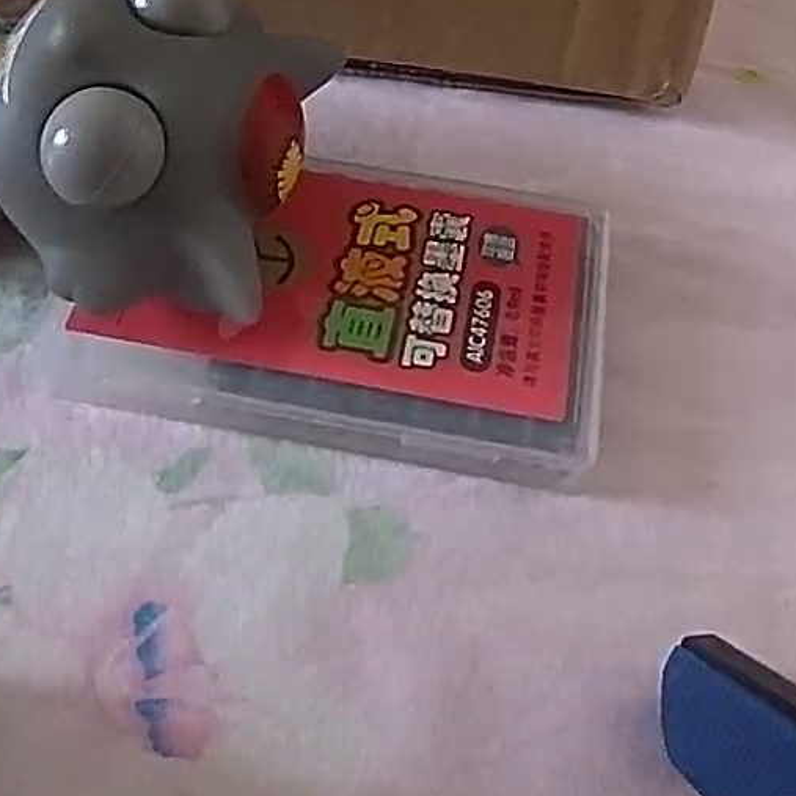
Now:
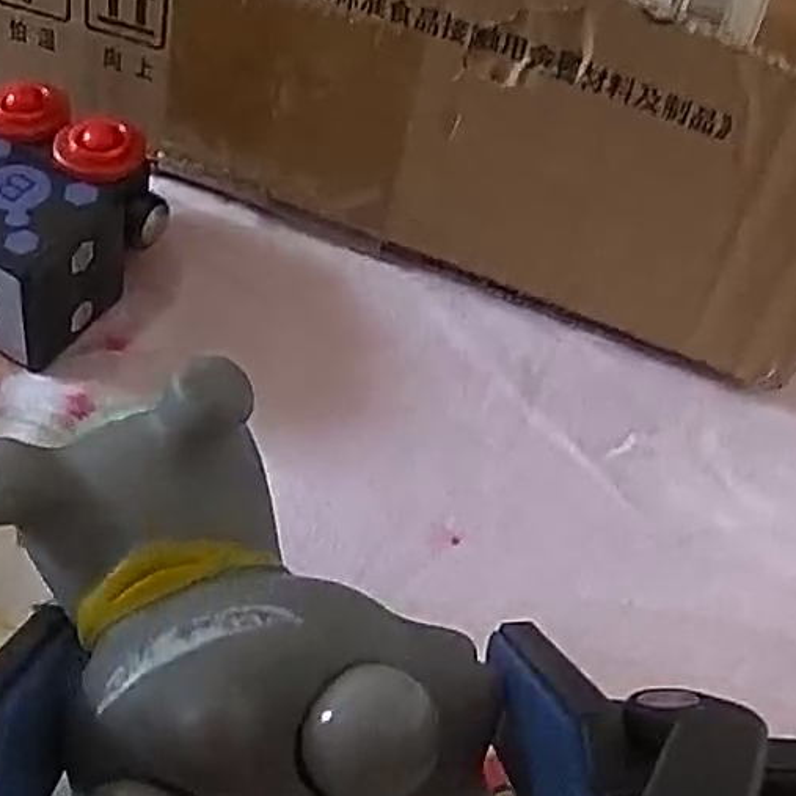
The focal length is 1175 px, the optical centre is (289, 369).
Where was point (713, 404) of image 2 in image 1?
[610, 131]
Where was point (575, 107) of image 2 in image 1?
out of view
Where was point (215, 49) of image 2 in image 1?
out of view
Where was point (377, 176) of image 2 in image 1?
out of view
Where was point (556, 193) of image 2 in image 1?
out of view
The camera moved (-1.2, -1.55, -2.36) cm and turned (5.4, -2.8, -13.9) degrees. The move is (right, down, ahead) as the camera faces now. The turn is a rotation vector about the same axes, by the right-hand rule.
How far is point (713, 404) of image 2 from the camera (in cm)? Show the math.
Same point in image 1: (610, 131)
Lens distortion: too large to triangulate
Estimated depth ≈ 24.2 cm
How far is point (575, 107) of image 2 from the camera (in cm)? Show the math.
Same point in image 1: out of view, so can't triangulate
Estimated depth ≈ 21.6 cm
